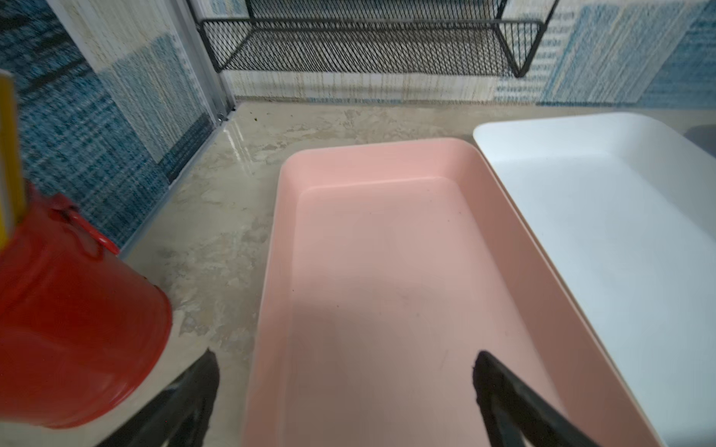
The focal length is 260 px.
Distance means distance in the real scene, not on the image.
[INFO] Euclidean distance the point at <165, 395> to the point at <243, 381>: 11.3 cm.
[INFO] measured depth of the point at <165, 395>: 7.0 cm.
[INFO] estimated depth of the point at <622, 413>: 13.1 cm.
